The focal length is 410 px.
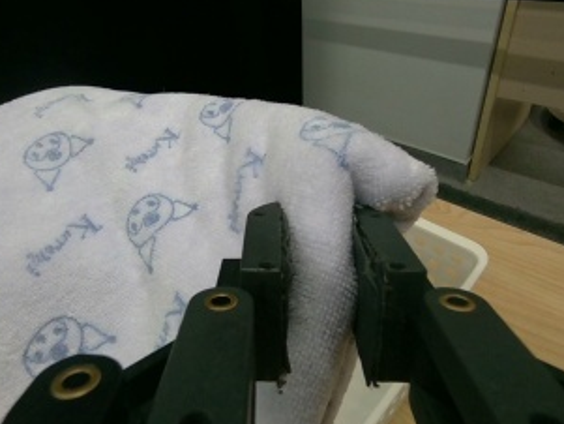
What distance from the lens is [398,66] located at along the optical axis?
4.366 ft

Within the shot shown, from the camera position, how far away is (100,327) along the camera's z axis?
10.6 cm

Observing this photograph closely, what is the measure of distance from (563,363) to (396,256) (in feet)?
1.027

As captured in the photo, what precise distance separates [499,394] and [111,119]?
6.44 inches

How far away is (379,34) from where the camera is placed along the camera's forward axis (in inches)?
51.35

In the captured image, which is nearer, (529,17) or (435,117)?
(529,17)

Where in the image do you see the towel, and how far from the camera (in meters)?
(98, 241), 0.126 meters

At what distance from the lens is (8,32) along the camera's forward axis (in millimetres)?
791

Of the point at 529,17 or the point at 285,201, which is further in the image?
the point at 529,17

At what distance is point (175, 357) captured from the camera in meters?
0.056

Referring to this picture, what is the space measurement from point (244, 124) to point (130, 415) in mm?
94

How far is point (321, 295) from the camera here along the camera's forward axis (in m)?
0.088

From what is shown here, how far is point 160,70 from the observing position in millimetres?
1067

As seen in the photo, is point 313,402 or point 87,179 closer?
point 313,402

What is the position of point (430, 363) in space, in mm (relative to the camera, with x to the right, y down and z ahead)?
(26, 26, 70)

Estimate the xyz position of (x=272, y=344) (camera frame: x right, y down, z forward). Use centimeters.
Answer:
(-0.2, 2.5, 7.6)

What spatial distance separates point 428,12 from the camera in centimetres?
118.7

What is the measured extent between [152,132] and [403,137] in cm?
142.5
